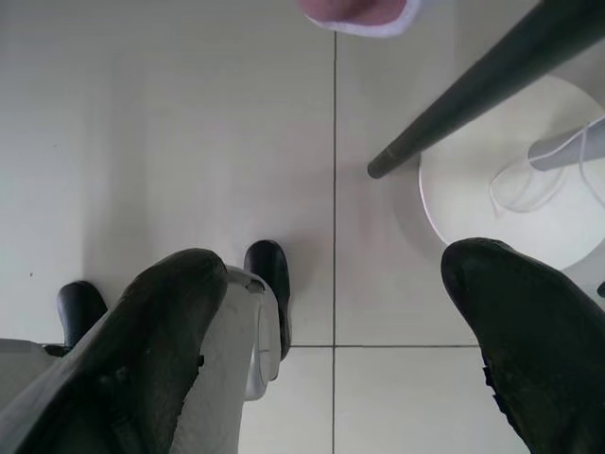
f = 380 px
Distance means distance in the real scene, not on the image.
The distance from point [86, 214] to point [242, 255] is 26 cm.
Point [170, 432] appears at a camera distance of 7 cm.
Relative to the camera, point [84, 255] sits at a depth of 61 cm.
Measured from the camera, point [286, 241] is 61 cm away.
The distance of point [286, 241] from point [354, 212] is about 12 cm.
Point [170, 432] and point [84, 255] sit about 63 cm from each other.
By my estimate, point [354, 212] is 62 cm from the camera.
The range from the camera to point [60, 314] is 59 cm.
